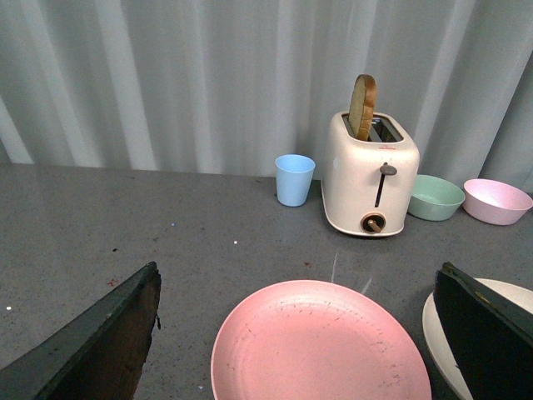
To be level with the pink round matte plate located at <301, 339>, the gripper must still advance 7.6 inches.
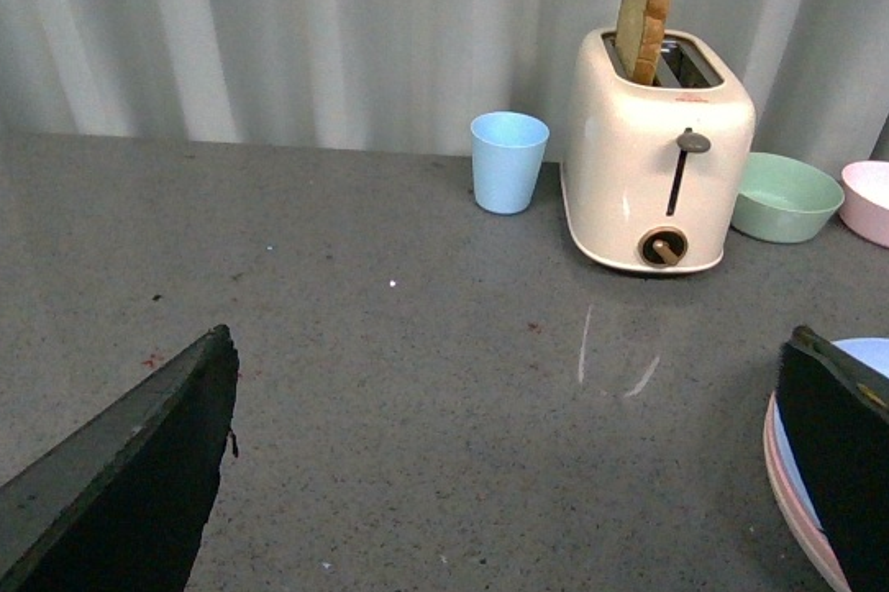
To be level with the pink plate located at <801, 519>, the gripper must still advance 5.7 inches.
